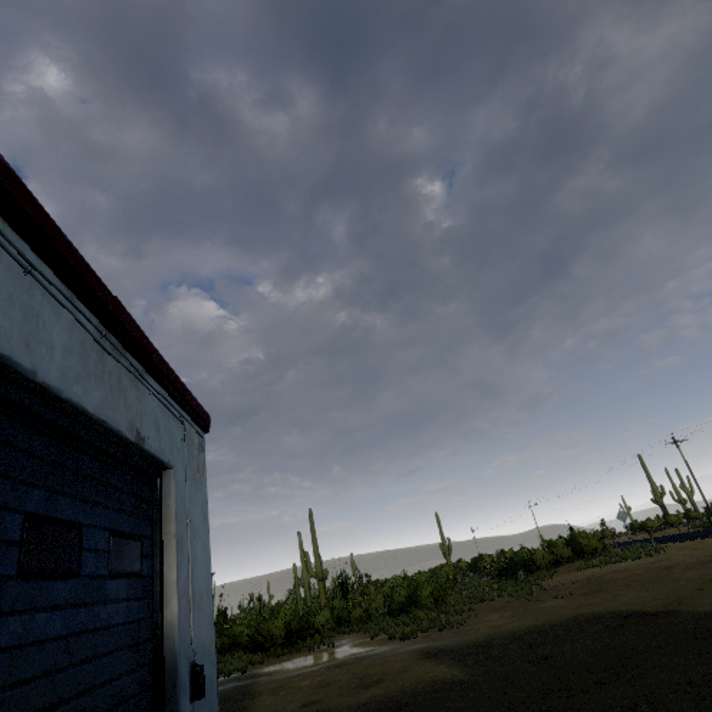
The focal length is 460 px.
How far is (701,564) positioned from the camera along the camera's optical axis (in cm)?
1821

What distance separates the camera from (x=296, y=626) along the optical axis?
2161 cm

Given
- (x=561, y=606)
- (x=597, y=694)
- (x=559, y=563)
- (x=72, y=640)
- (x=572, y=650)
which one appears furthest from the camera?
(x=559, y=563)

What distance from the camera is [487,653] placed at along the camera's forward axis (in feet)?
35.6

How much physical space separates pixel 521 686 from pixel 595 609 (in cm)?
791

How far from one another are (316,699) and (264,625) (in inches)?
493

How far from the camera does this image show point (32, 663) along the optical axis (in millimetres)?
2464

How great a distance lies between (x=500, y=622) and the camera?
15835 millimetres

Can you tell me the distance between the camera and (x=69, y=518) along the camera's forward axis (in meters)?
3.03

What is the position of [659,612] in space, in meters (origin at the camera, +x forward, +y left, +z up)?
(11.47, -7.37, -6.24)

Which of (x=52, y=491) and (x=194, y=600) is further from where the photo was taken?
(x=194, y=600)

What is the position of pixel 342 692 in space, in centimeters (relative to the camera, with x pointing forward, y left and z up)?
(1036, 33, -748)

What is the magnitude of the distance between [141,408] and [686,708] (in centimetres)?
697

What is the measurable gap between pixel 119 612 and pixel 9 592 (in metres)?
1.37

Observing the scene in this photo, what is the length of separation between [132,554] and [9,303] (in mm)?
2451

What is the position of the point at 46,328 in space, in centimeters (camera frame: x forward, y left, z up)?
(279, 191, 17)

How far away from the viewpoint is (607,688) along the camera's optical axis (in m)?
6.74

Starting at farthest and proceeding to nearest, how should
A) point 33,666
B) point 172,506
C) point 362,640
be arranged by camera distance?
point 362,640 → point 172,506 → point 33,666

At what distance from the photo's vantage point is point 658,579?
56.0 ft

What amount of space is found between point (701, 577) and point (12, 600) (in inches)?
748

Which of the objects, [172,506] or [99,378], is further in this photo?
[172,506]

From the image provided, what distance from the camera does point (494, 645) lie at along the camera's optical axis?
1172 centimetres

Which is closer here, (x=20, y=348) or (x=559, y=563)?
(x=20, y=348)
